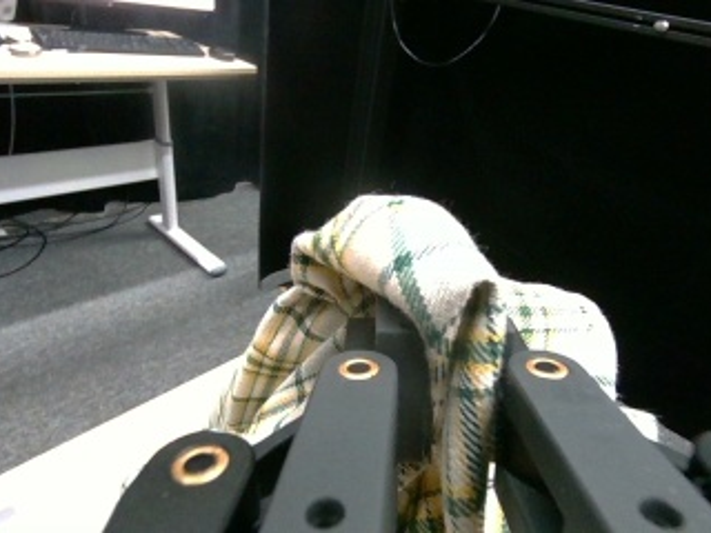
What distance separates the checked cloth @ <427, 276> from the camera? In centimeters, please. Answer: The depth is 8.6 cm.
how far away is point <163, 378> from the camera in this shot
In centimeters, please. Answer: Looks like 133.4 cm.
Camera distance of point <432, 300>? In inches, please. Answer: Maybe 3.3 in.
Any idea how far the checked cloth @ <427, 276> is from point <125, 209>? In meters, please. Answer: I'd say 2.231 m.
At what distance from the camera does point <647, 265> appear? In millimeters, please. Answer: Roughly 1069 mm.
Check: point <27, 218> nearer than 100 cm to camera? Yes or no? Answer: no
